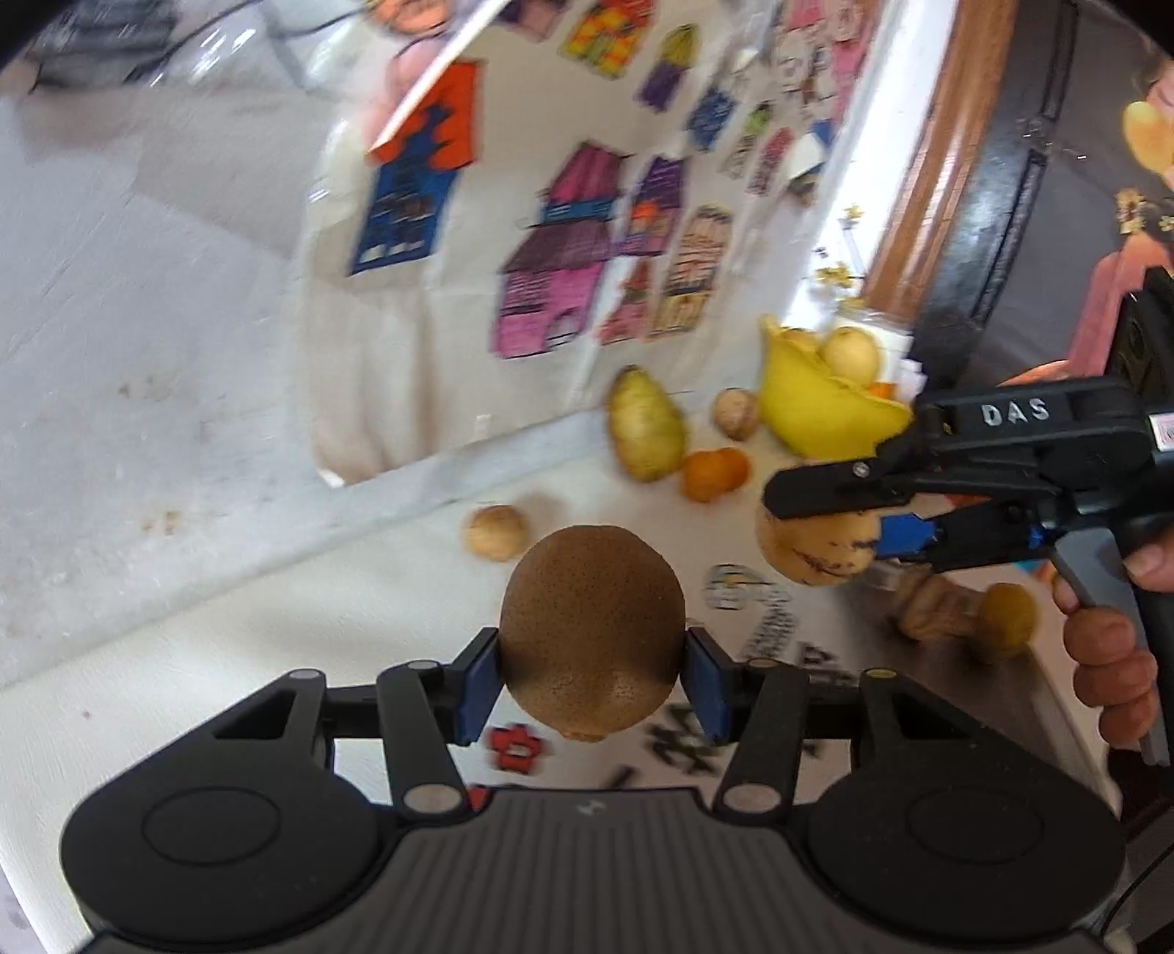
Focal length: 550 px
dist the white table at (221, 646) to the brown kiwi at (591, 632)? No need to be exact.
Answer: 132 mm
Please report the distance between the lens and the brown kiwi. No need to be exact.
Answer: 128 mm
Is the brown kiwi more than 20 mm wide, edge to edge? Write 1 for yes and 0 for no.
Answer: 1
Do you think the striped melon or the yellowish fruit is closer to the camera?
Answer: the striped melon
